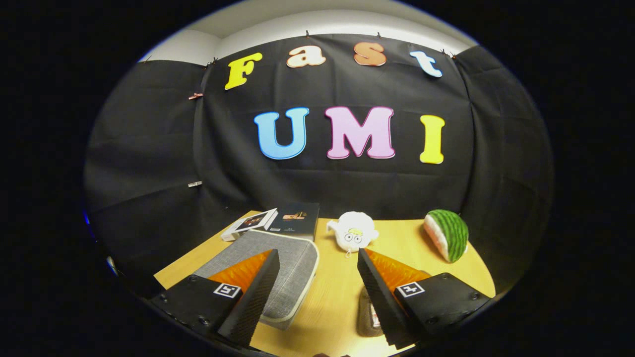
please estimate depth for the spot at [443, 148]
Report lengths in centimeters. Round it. about 75 centimeters
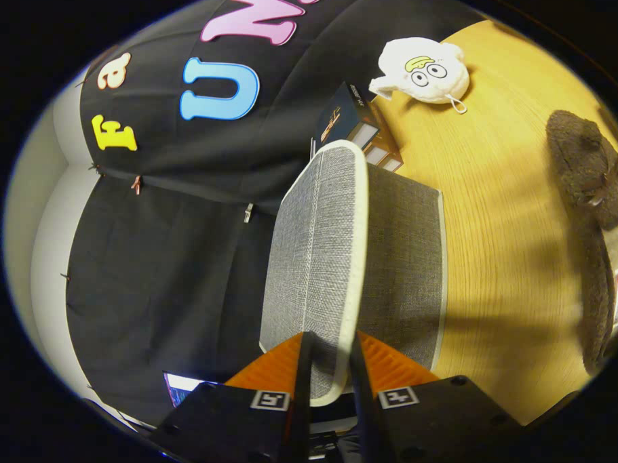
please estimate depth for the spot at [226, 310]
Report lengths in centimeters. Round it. about 98 centimeters
